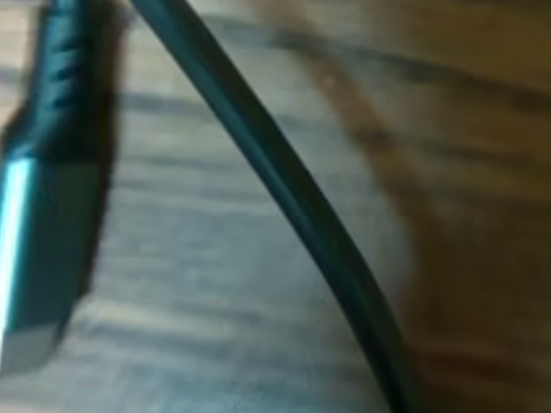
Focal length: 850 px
Query: What is the distance between the camera and point (294, 157)? Answer in m.
Result: Around 0.09 metres.
Query: Work out how far point (505, 185) is from point (294, 157). Answer in m.
Result: About 0.02 metres, straight-line.
Query: Estimate how far from the lens point (531, 37) is. Answer in m.
Result: The camera is 0.09 metres from point (531, 37).
Query: How far does point (450, 255) sit from point (206, 118)? Answer in m.
Result: Roughly 0.03 metres in a straight line.
Query: Please report the distance between the lens and point (430, 92). Answer in m.
Result: The depth is 0.09 metres.
Query: What's the z-distance of point (230, 133) from the camera? Answer in m.
Result: 0.09 metres from the camera.
Query: Depth estimate for point (505, 185), please. Answer in m.
Result: 0.09 metres or so.
